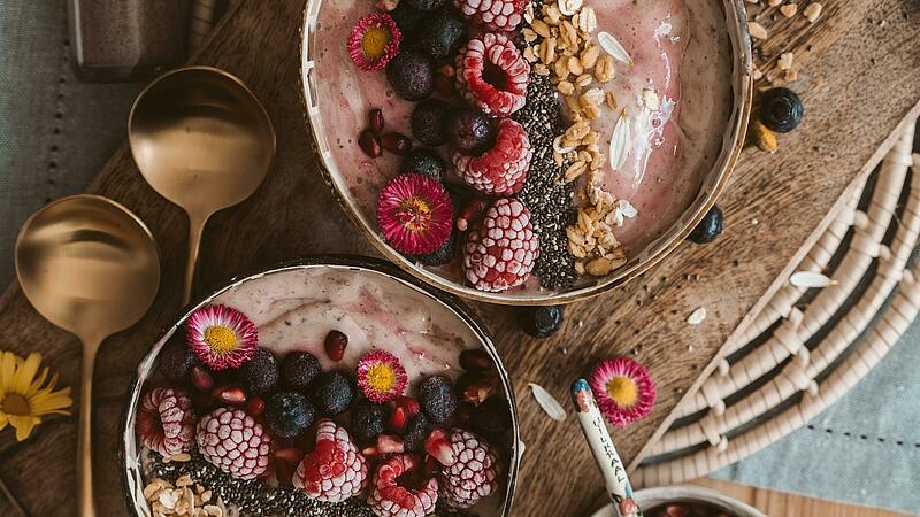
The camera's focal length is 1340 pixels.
the pink daisy flower located at [221, 337] z distance from camera (centimeters)	39.3
the gold spoon located at [199, 145] z distance from camera (centimeters)	42.2
the frozen raspberry located at [501, 248] camera distance (centimeters)	37.6
depth of the spot at pixel [250, 31] (centimeters)	41.9
depth at the spot at pixel [868, 1] (centimeters)	42.3
